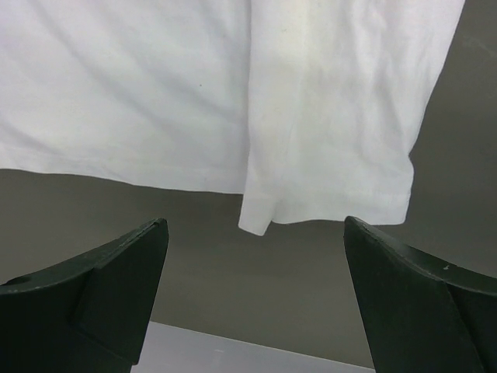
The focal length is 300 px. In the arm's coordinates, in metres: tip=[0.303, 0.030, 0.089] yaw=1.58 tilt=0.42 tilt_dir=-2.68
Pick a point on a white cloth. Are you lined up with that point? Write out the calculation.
White cloth: at (287, 104)
Going straight down, the gripper lands at: (267, 188)
Gap right in the picture ≈ 0.008 m
Gap up in the picture ≈ 0.046 m
Picture right, in the arm's axes = (cos(yaw), sin(yaw)) = (cos(1.58), sin(1.58)) = (-0.009, 1.000)
Picture up, in the arm's axes = (-sin(yaw), cos(yaw)) = (-1.000, -0.009)
Move = gap right * picture right + gap up * picture up = 0.008 * (-0.009, 1.000) + 0.046 * (-1.000, -0.009) = (-0.046, 0.008) m
New position = tip + move = (0.303, 0.030) + (-0.046, 0.008) = (0.257, 0.038) m
Distance to move = sqrt((-0.046)^2 + 0.008^2) = 0.047 m
Lined up (within 0.02 m)? 0.047 >= 0.02, so no
